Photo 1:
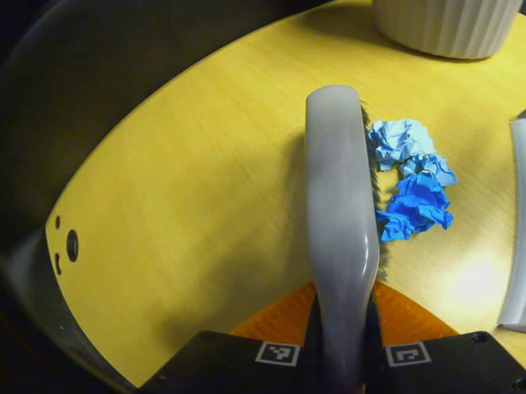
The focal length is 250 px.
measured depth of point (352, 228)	11.3 centimeters.
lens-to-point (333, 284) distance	11.1 centimeters.
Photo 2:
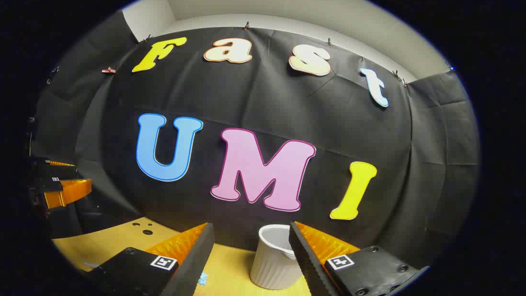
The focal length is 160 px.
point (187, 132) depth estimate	59.0 centimeters.
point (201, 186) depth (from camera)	58.8 centimeters.
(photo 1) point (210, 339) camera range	8.5 centimeters.
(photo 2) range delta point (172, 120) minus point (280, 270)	30.7 centimeters.
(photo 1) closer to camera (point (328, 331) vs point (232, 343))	Point (232, 343).
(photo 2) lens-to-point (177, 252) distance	6.8 centimeters.
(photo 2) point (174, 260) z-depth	5.3 centimeters.
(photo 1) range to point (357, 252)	11.0 centimeters.
